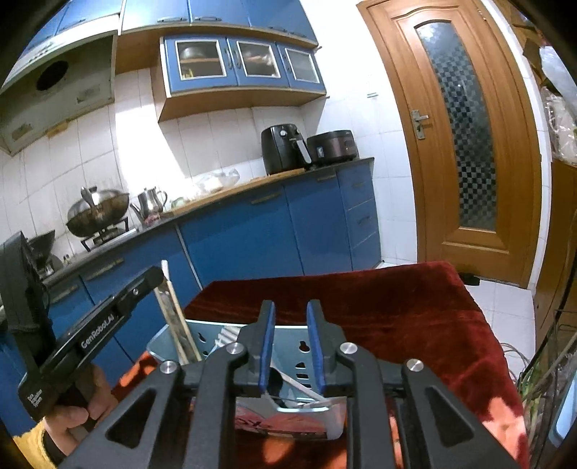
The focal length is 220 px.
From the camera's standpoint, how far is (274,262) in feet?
3.053

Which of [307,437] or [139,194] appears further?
[139,194]

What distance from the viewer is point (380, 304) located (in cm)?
32.5

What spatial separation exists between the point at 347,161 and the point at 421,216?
586 millimetres

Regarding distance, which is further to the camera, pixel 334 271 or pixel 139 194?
pixel 334 271

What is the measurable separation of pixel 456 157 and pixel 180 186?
5.074ft

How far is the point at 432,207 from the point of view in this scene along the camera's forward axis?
1134 mm

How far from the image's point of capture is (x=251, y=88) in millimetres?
925

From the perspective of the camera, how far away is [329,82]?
1.217m

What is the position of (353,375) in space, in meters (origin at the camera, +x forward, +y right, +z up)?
(0.066, 0.023, -0.043)

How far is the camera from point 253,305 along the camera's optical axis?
1.372ft

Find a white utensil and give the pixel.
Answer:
[299, 388]

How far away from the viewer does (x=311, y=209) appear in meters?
1.029

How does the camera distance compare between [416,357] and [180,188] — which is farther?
[180,188]

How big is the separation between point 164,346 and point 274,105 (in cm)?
159.6

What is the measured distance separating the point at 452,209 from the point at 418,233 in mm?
295

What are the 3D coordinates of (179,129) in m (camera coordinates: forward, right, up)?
(1.000, -0.616, 0.681)

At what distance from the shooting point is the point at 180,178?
106.0 cm

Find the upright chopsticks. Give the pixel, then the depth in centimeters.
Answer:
(177,318), 21.5 centimeters
